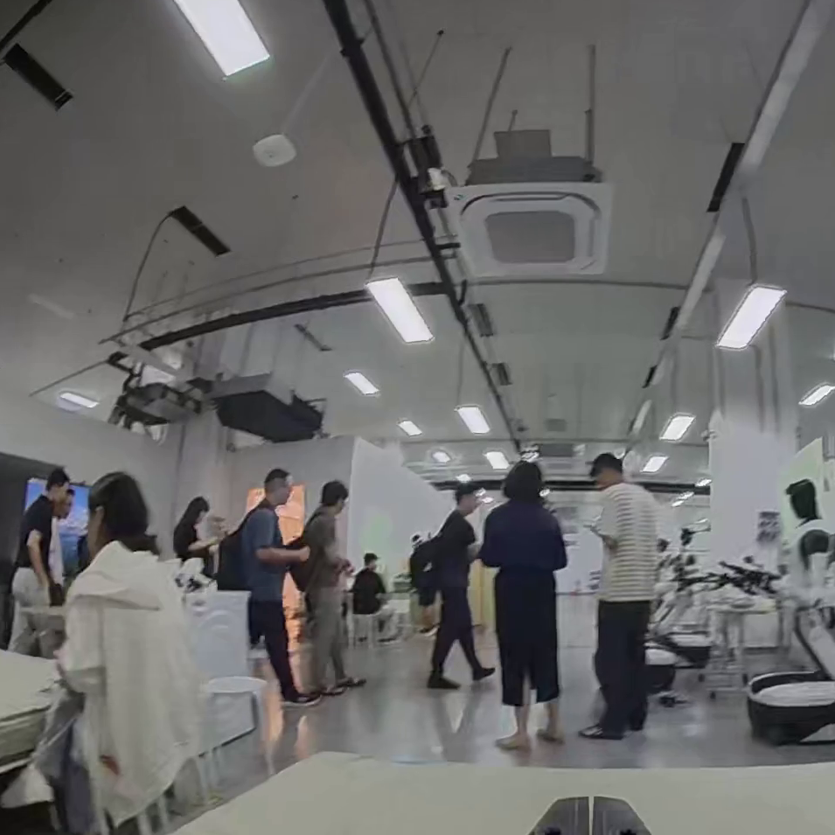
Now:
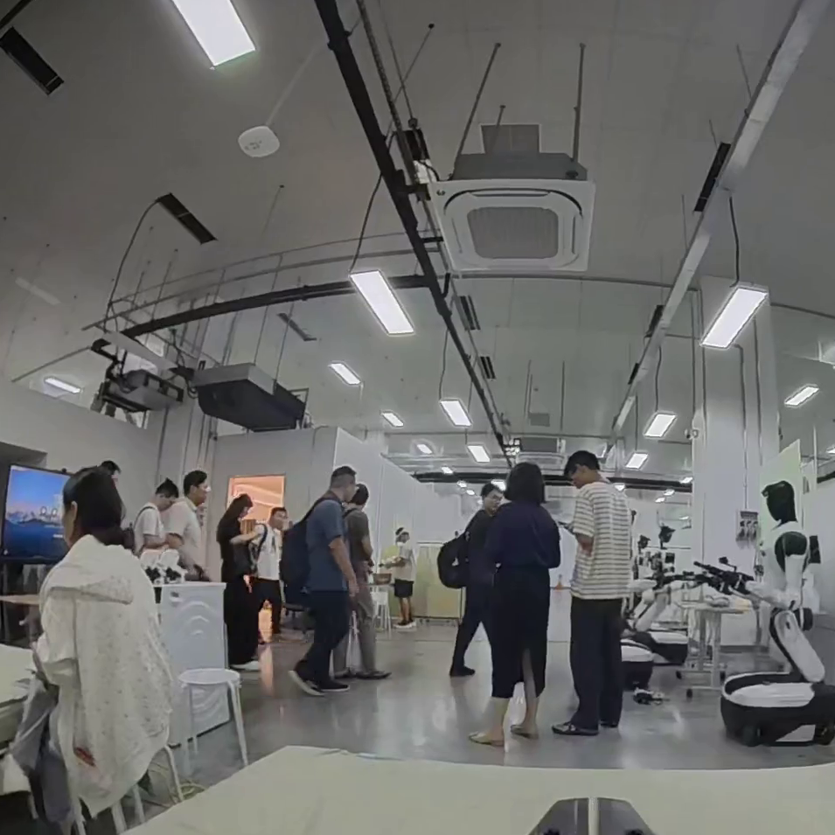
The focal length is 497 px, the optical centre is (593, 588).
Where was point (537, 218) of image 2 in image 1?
[554, 221]
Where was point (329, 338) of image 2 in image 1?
[345, 348]
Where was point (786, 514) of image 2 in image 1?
[809, 512]
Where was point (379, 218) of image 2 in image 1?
[395, 225]
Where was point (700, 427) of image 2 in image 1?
[718, 428]
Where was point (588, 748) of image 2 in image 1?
[615, 751]
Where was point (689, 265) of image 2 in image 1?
[704, 266]
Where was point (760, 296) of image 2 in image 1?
[776, 296]
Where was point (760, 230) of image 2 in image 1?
[775, 230]
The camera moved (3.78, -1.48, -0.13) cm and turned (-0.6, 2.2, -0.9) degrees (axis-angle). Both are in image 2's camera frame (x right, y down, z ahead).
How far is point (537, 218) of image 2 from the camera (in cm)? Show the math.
Match in image 1: (554, 221)
Lens distortion: too large to triangulate
Estimated depth ≈ 267.1 cm
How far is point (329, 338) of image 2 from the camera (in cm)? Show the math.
Match in image 1: (345, 348)
Lens distortion: too large to triangulate
Estimated depth ≈ 714.1 cm
